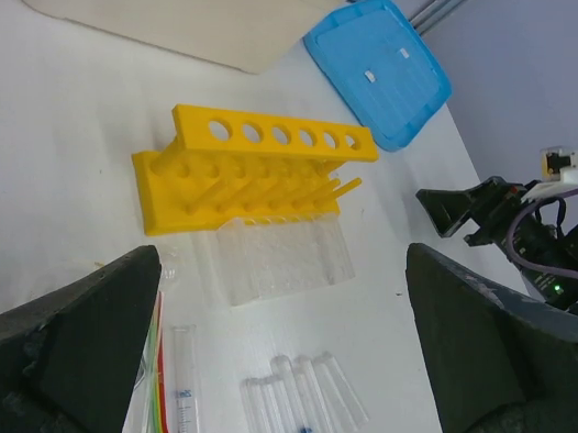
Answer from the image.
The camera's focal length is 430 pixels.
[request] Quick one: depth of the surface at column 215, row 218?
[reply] 40.2cm
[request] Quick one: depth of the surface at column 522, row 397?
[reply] 7.8cm
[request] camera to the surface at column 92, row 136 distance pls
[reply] 36.9cm
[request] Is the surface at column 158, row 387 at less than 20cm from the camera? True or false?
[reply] false
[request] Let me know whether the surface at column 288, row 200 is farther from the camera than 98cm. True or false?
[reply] false
